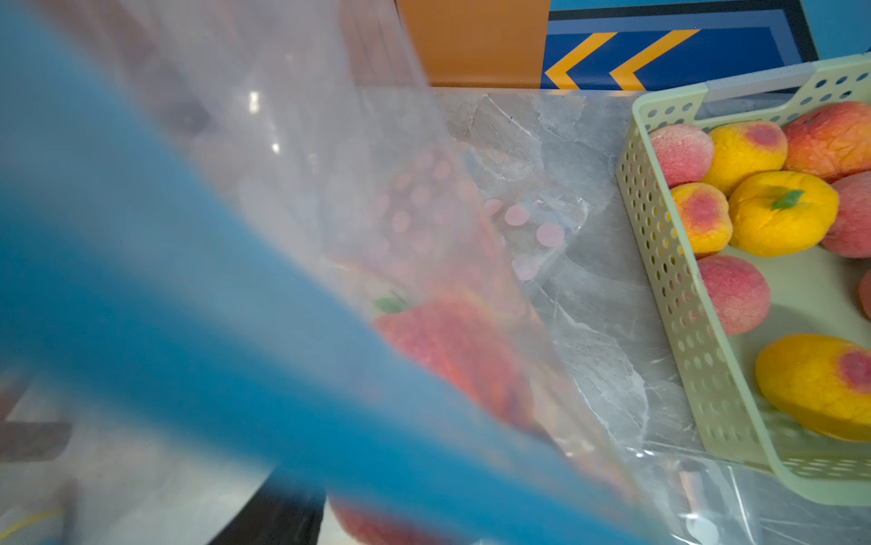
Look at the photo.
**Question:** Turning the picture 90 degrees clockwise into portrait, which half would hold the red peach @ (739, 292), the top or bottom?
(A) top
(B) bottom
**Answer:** B

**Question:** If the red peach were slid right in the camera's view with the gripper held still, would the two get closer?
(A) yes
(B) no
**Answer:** B

